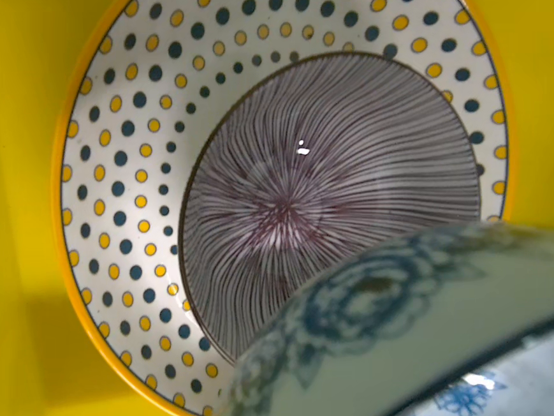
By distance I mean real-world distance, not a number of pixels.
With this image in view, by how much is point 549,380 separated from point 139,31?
16.4cm

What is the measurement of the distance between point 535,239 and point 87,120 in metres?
0.138

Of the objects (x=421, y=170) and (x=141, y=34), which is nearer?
(x=141, y=34)

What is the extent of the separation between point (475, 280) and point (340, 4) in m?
0.153

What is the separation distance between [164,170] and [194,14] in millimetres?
61

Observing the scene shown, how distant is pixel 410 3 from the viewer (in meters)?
0.197

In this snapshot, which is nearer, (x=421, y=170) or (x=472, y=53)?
(x=421, y=170)

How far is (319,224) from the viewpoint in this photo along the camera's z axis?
0.655 ft

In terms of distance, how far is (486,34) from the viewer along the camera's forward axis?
0.201 m

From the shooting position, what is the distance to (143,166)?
181 millimetres

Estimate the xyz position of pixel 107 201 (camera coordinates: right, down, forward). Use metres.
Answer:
(-0.072, -0.002, 0.173)

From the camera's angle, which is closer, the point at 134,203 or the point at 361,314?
the point at 361,314

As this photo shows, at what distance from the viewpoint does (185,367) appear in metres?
0.193

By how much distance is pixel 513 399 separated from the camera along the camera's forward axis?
134 mm

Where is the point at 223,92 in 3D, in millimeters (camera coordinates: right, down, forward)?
(-25, -47, 189)

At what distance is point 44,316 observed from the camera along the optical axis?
0.209m

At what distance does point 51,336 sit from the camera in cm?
21.2
